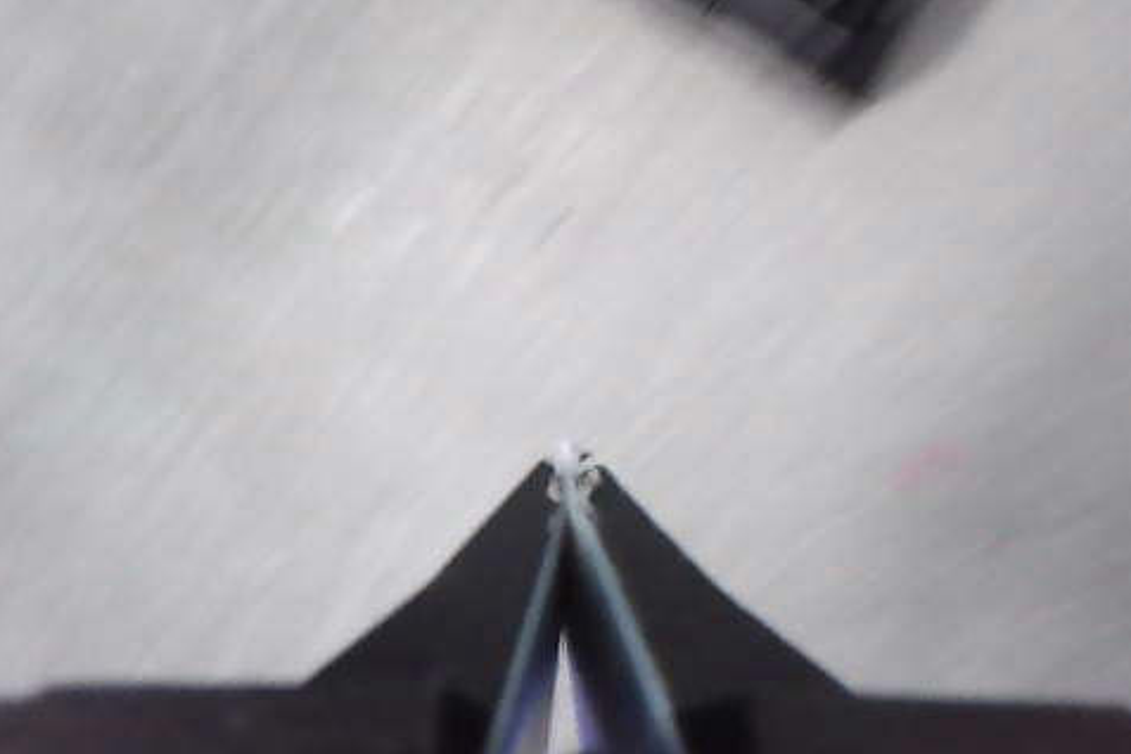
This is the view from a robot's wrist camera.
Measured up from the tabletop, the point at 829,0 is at one inch.
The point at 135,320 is zero inches above the tabletop.
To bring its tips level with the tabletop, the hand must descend nine inches.
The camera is fifteen inches above the tabletop.
